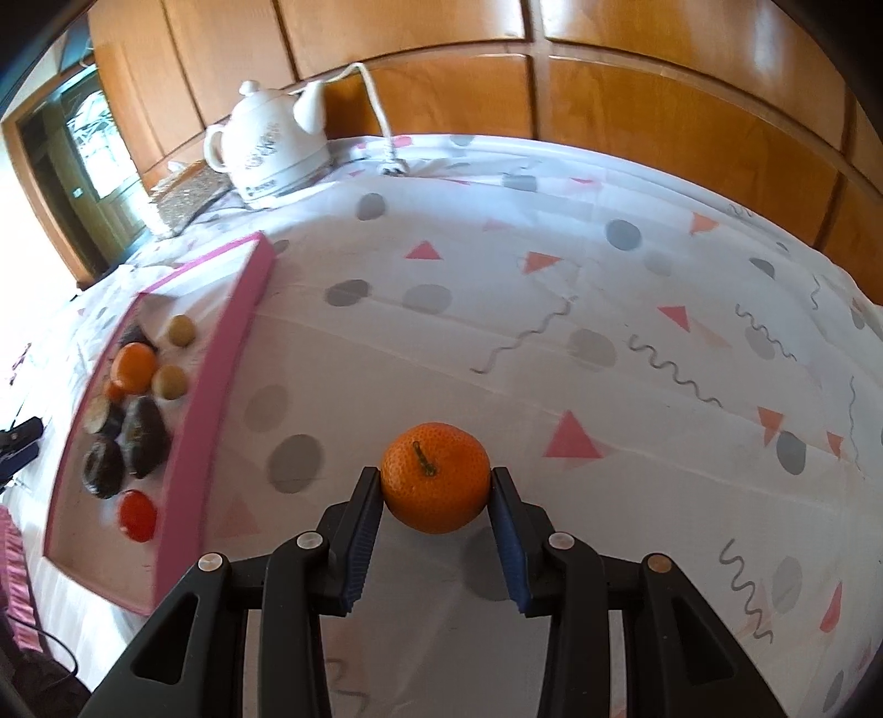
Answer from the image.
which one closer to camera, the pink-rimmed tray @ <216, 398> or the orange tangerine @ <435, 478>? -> The orange tangerine
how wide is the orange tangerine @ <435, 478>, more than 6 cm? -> Nope
